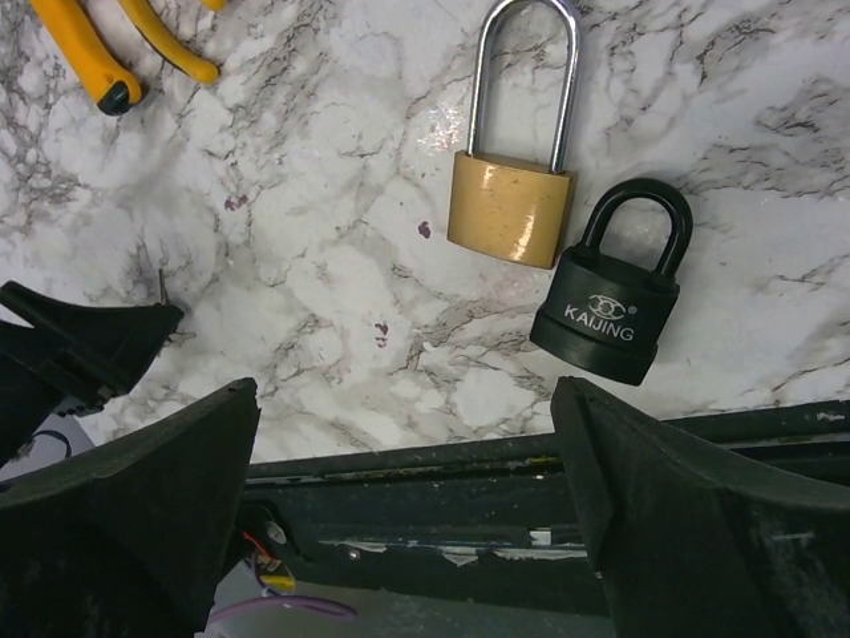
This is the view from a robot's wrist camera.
From the camera's perspective, should a hand pushing the black padlock located at column 610, row 299 sideways toward the gripper start on its left or right side?
Right.
Would nudging the brass padlock located at column 511, row 206 a little to the left in the camera's view make the gap between the brass padlock located at column 511, row 206 and the gripper smaller or larger?
Smaller.
